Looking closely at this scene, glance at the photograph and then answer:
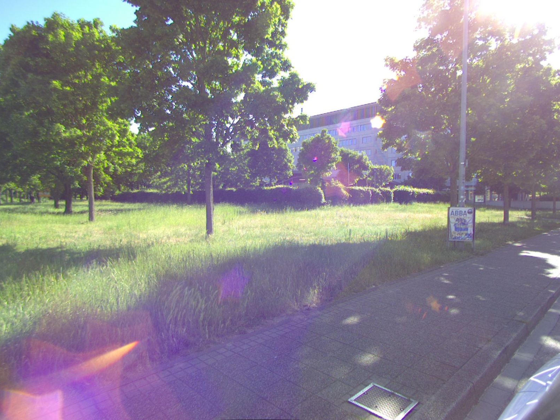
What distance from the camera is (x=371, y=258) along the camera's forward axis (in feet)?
22.1

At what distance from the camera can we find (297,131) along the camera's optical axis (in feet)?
32.5

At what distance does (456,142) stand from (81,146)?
606 inches

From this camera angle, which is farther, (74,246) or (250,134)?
(250,134)

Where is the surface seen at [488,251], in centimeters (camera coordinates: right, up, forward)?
(548, -105, 945)

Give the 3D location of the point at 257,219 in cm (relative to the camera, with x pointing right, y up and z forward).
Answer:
(-116, -46, 1765)

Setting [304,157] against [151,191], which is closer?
[304,157]

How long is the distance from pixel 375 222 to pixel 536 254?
35.6 ft

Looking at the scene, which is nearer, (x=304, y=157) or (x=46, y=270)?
(x=46, y=270)

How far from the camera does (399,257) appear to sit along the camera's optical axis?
6745mm

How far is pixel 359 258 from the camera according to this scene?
21.9ft

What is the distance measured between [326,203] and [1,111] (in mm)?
24882

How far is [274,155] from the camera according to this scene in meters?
40.4

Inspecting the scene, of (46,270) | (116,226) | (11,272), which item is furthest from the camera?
(116,226)

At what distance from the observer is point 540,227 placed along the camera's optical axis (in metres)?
18.1

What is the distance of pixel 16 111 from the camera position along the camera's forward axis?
45.3 feet

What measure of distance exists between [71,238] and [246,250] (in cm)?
690

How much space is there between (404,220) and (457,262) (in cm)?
1376

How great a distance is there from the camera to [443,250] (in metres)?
8.70

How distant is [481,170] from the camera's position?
20.4 meters

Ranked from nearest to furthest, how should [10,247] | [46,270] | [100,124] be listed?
[46,270]
[10,247]
[100,124]

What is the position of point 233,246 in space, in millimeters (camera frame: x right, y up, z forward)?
(-1061, -814, 7890)

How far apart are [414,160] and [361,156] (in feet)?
95.6
